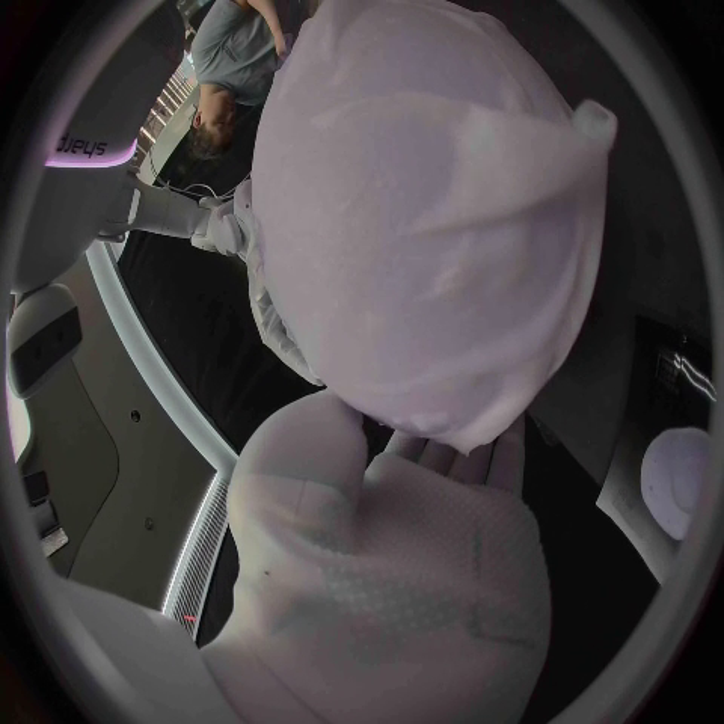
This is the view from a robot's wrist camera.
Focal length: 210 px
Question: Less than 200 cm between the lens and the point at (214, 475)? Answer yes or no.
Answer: Yes

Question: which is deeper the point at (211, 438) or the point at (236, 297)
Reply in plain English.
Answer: As for the point at (211, 438) and the point at (236, 297), the farther away is the point at (211, 438).

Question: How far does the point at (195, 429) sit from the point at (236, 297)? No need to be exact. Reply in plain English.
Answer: Measured point to point, the point at (236, 297) and the point at (195, 429) are 79 cm apart.

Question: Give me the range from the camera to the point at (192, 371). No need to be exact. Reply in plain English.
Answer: The point at (192, 371) has a depth from the camera of 108 cm.

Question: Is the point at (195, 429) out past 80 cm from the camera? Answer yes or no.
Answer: Yes

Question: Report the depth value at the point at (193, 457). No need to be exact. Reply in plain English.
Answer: From the look of it, the point at (193, 457) is 99 cm from the camera.

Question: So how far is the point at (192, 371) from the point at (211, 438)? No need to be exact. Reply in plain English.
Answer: The point at (211, 438) lies at a distance from the point at (192, 371) of about 39 cm.

